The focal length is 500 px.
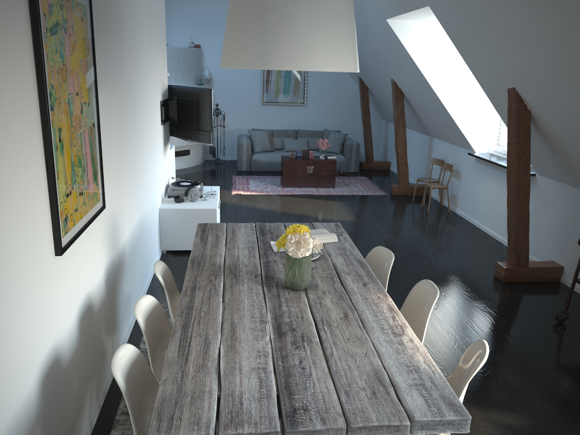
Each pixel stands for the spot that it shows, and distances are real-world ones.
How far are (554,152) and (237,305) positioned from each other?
361 cm

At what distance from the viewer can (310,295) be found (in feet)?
8.93

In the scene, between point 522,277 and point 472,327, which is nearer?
point 472,327

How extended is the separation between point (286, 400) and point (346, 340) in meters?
0.51

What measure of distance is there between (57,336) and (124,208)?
152 cm

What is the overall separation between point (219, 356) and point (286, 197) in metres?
5.94

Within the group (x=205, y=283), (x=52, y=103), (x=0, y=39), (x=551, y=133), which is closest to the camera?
(x=0, y=39)

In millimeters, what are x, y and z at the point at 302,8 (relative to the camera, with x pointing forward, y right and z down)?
(2163, 55, -901)

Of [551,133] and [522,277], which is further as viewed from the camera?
[522,277]

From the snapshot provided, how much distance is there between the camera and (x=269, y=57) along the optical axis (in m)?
2.20

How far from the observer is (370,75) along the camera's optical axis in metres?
9.11

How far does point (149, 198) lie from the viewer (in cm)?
470

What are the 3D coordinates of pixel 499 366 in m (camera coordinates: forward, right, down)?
(3.53, 1.48, 1.05)

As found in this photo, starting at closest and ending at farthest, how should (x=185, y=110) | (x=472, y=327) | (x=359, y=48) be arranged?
1. (x=472, y=327)
2. (x=185, y=110)
3. (x=359, y=48)

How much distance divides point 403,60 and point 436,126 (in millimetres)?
1316

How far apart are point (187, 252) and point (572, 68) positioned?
3950mm

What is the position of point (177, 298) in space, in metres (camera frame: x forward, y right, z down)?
(3.28, -0.74, 0.53)

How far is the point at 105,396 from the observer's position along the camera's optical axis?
3057mm

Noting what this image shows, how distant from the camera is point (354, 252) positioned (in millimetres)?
3386

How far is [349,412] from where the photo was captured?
1796mm

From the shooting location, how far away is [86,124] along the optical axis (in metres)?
2.61

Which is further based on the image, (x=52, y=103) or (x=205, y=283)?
(x=205, y=283)

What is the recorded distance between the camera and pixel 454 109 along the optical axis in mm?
6627
